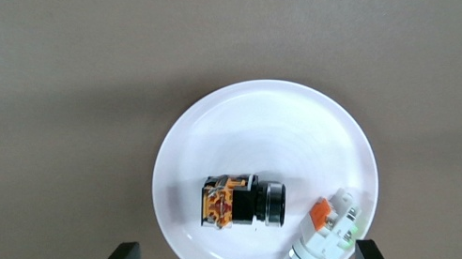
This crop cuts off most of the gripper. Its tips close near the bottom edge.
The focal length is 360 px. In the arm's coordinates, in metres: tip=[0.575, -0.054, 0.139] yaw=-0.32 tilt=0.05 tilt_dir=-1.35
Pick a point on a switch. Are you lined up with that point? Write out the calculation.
Switch: pixel (239, 202)
Spot straight below the gripper: (252, 158)
Gap right in the image ≈ -0.010 m
Gap up in the image ≈ -0.027 m
Image right, in the arm's axes = (cos(yaw), sin(yaw)) = (cos(-0.32), sin(-0.32)) = (0.949, -0.315)
Image up, in the arm's axes = (-sin(yaw), cos(yaw)) = (0.315, 0.949)
Move = gap right × image right + gap up × image up = -0.010 × (0.949, -0.315) + (-0.027) × (0.315, 0.949) = (-0.018, -0.022) m
Goal = tip + move = (0.575, -0.054) + (-0.018, -0.022) = (0.557, -0.076) m
Distance to move = √((-0.018)² + (-0.022)²) = 0.028 m
Lined up (within 0.02 m)? 0.028 ≥ 0.02, so no
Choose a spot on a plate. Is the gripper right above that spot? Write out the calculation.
Plate: pixel (259, 124)
Spot straight below the gripper: (252, 158)
Gap right in the image ≈ 0.006 m
Gap up in the image ≈ 0.029 m
Image right, in the arm's axes = (cos(yaw), sin(yaw)) = (cos(-0.32), sin(-0.32)) = (0.949, -0.315)
Image up, in the arm's axes = (-sin(yaw), cos(yaw)) = (0.315, 0.949)
Move = gap right × image right + gap up × image up = 0.006 × (0.949, -0.315) + 0.029 × (0.315, 0.949) = (0.015, 0.026) m
Goal = tip + move = (0.575, -0.054) + (0.015, 0.026) = (0.590, -0.028) m
Distance to move = √(0.015² + 0.026²) = 0.030 m
Lined up (within 0.02 m)? 0.030 ≥ 0.02, so no
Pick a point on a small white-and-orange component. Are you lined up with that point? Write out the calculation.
Small white-and-orange component: pixel (326, 236)
Spot straight below the gripper: (252, 158)
Gap right in the image ≈ 0.057 m
Gap up in the image ≈ -0.056 m
Image right, in the arm's axes = (cos(yaw), sin(yaw)) = (cos(-0.32), sin(-0.32)) = (0.949, -0.315)
Image up, in the arm's axes = (-sin(yaw), cos(yaw)) = (0.315, 0.949)
Move = gap right × image right + gap up × image up = 0.057 × (0.949, -0.315) + (-0.056) × (0.315, 0.949) = (0.036, -0.071) m
Goal = tip + move = (0.575, -0.054) + (0.036, -0.071) = (0.611, -0.125) m
Distance to move = √(0.036² + (-0.071)²) = 0.080 m
Lined up (within 0.02 m)? 0.080 ≥ 0.02, so no
